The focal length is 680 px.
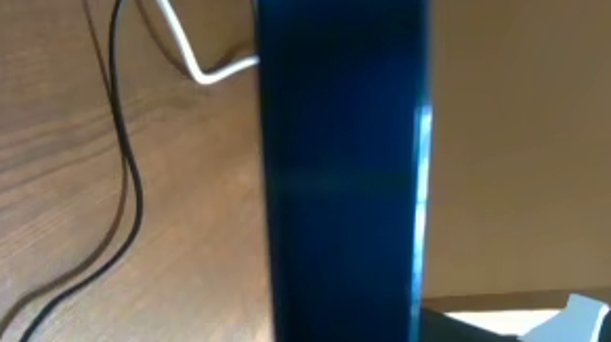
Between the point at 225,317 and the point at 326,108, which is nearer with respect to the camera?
the point at 326,108

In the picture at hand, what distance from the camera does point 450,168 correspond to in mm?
927

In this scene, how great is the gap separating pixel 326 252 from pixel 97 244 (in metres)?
0.403

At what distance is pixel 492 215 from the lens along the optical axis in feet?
3.039

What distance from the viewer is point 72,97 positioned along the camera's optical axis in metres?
0.426

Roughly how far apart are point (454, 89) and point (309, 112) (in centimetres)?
88.1

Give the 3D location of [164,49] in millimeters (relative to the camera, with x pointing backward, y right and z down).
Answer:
(-546, -108, -93)

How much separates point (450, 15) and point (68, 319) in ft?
2.121

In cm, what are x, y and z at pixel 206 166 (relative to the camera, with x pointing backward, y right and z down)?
(-58.7, -8.2, -0.2)

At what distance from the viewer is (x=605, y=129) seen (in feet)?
2.791

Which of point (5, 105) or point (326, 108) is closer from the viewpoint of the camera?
point (326, 108)

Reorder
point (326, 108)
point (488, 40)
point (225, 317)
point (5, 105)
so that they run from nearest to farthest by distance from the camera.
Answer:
point (326, 108), point (5, 105), point (225, 317), point (488, 40)

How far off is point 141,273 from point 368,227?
0.441 metres

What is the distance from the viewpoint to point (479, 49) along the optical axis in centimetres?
87.4

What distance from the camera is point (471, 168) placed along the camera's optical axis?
91.8 centimetres

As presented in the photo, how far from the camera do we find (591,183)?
0.875m

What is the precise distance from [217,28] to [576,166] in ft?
1.658

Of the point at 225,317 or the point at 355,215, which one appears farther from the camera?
the point at 225,317

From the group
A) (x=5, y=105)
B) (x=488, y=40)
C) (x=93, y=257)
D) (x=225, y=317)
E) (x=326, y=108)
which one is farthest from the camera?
(x=488, y=40)

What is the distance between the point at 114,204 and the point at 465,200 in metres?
0.594

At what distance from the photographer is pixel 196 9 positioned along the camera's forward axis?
612 millimetres

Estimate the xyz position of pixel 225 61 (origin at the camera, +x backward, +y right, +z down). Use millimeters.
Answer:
(-656, -73, -101)

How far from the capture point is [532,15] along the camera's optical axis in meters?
0.844
